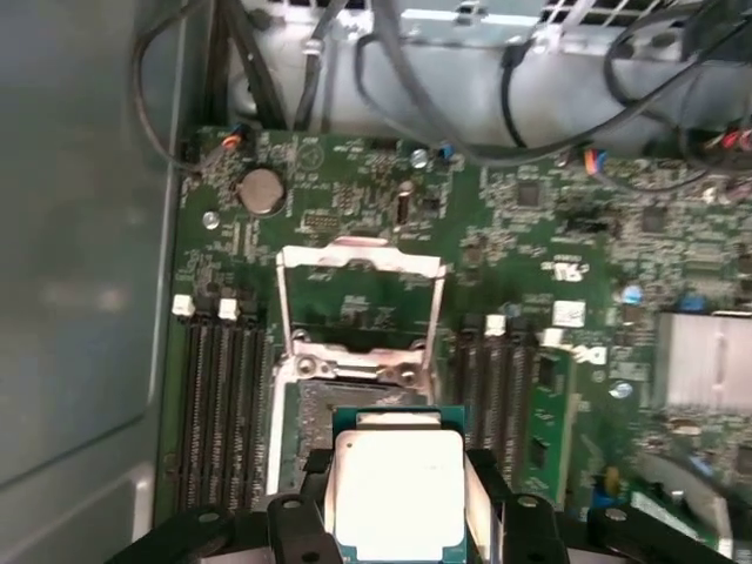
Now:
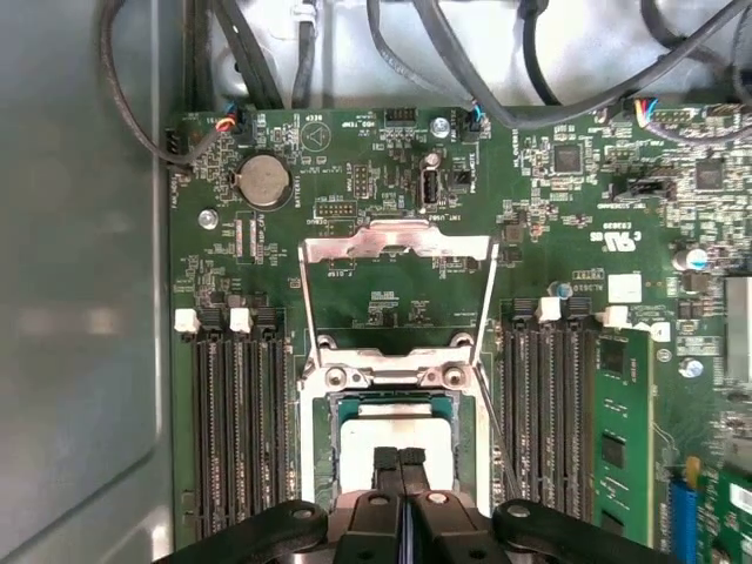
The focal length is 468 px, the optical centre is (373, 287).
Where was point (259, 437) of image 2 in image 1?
[235, 412]
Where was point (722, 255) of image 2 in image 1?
[658, 292]
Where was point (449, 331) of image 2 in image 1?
[410, 337]
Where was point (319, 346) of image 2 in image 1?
[293, 338]
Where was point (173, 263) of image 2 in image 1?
[177, 255]
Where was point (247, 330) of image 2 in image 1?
[233, 319]
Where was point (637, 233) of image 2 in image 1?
[585, 266]
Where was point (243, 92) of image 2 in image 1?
[253, 111]
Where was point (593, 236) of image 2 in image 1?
[544, 265]
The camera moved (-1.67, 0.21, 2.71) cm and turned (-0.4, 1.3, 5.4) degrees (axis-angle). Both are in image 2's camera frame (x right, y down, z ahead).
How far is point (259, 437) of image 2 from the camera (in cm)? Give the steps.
Same point in image 1: (235, 412)
Lens distortion: small
Corrected for the turn = (235, 412) rotated by (0.4, -1.3, -5.4) degrees = (236, 422)
Parallax in x = 236 − 259 = -23 px
Pixels from centre = 236 − 373 = -137 px
Depth = (focal length × move right − pixels from centre × move ahead) ÷ parallax = (468 × (-1.67) − (-137) × 2.71) ÷ (-23) = (-781.56 − (-371.27)) ÷ (-23) = -410.29 ÷ (-23) = 17.8 cm
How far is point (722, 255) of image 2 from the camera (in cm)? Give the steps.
Same point in image 1: (658, 292)
Lens distortion: small
Corrected for the turn = (658, 292) rotated by (0.4, -1.3, -5.4) degrees = (643, 263)
Parallax in x = 643 − 722 = -79 px
Pixels from centre = 643 − 373 = 270 px
Depth = (focal length × move right − pixels from centre × move ahead) ÷ parallax = (468 × (-1.67) − 270 × 2.71) ÷ (-79) = (-781.56 − 731.7) ÷ (-79) = -1513.26 ÷ (-79) = 19.2 cm
